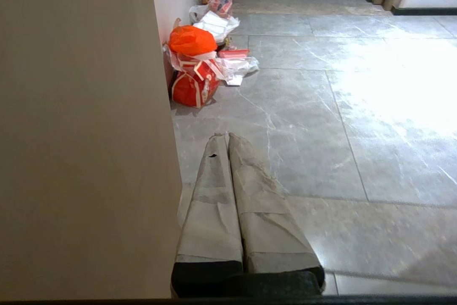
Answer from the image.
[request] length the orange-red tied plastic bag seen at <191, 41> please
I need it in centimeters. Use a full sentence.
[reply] Based on the photo, the length of the orange-red tied plastic bag seen at <191, 41> is estimated at 19.5 cm.
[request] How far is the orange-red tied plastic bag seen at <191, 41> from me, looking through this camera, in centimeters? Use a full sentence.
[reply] Relative to the camera, the orange-red tied plastic bag seen at <191, 41> sits at a depth of 106.6 cm.
